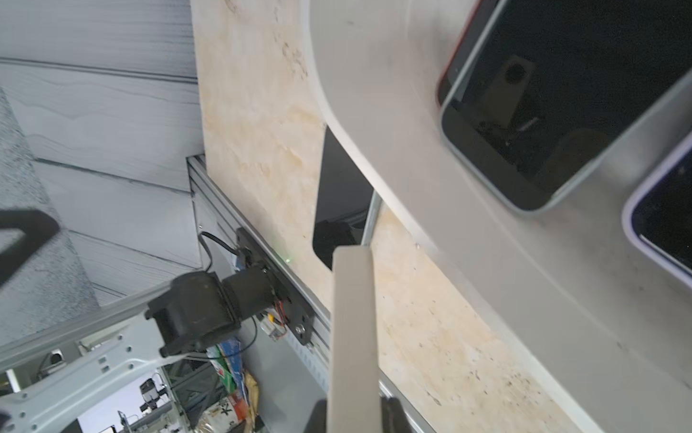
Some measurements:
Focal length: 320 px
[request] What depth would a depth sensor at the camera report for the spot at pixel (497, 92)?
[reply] The estimated depth of the spot at pixel (497, 92) from the camera is 140 millimetres.
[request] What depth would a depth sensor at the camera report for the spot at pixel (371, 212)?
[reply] The estimated depth of the spot at pixel (371, 212) from the camera is 278 millimetres.
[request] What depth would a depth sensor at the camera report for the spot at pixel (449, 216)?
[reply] The estimated depth of the spot at pixel (449, 216) from the camera is 143 millimetres.
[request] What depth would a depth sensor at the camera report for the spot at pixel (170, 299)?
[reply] The estimated depth of the spot at pixel (170, 299) from the camera is 391 millimetres.
